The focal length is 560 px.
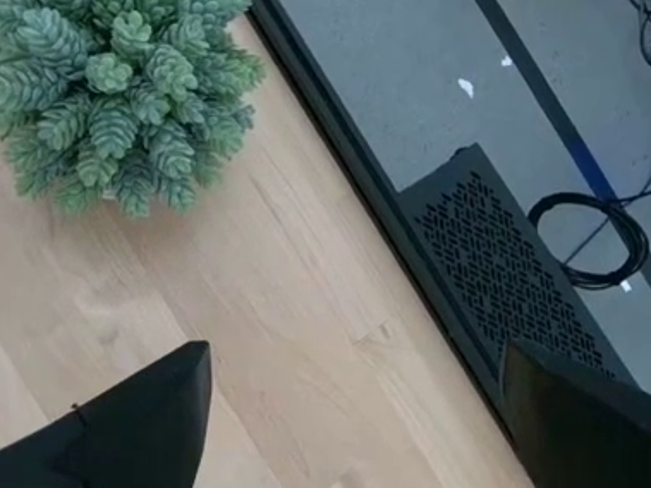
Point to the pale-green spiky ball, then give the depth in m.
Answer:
[109,74], 0.237 m

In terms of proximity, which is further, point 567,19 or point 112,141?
point 567,19

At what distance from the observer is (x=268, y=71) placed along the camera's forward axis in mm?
414

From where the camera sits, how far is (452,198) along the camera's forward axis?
0.78 metres

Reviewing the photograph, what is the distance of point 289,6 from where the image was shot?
4.663 ft

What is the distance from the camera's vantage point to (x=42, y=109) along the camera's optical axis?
24.5 cm

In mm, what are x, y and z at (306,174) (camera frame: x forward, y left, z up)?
(407, 14, 50)

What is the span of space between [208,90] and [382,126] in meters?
1.20

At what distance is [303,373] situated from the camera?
0.38 metres

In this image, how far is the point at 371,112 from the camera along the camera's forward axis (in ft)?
4.73

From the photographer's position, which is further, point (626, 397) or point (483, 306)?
point (483, 306)

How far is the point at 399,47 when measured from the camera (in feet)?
4.98

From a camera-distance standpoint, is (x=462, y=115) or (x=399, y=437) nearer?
(x=399, y=437)

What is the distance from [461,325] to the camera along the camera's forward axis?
16.23 inches

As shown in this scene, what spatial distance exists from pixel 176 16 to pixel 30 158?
0.10 metres

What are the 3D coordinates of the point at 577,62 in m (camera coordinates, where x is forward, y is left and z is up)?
(1.737, -0.765, 0.549)

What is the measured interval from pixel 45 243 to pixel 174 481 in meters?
0.30

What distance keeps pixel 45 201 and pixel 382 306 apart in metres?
0.24
